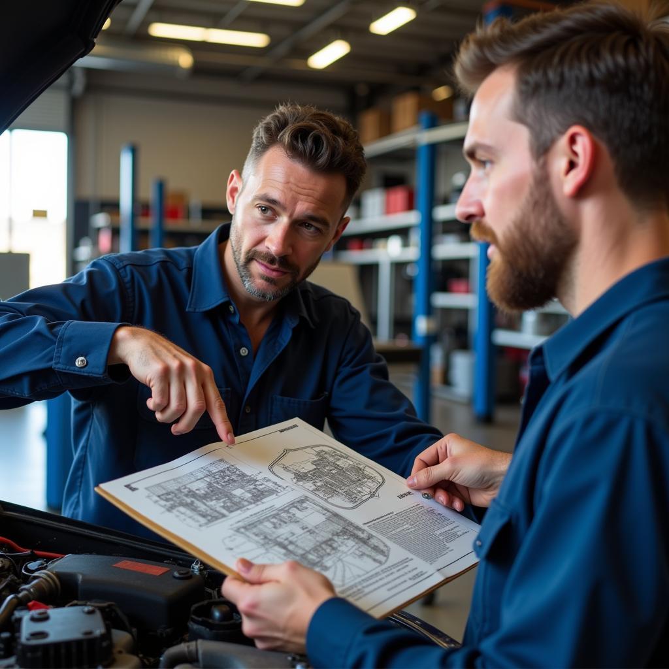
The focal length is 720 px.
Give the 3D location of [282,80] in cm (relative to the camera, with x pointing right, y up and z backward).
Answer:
(-81, 398, -1131)

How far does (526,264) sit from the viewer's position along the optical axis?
0.81m

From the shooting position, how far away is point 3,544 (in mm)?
1054

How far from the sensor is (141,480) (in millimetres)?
889

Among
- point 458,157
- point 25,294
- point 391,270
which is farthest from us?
point 458,157

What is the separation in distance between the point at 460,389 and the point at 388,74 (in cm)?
565

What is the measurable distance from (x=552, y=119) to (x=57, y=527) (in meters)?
0.88

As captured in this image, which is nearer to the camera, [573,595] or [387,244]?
[573,595]

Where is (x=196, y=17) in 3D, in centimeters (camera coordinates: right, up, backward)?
(-170, 392, -894)

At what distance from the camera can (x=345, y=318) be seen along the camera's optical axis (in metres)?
1.62

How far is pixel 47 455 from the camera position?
128 inches

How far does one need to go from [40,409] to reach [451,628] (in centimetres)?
492

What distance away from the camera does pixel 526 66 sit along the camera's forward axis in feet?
2.72

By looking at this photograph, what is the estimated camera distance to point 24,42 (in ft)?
3.60

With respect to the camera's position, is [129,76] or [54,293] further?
[129,76]

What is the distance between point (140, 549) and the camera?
105 cm

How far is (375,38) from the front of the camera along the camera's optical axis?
9.45 metres

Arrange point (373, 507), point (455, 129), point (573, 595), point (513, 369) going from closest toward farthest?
point (573, 595)
point (373, 507)
point (455, 129)
point (513, 369)

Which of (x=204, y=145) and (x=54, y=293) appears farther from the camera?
(x=204, y=145)

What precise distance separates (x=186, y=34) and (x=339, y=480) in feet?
28.3

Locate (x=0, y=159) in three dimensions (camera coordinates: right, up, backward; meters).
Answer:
(-4.41, 2.32, -9.53)

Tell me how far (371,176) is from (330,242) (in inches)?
370

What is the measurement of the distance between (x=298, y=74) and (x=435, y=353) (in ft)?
18.5
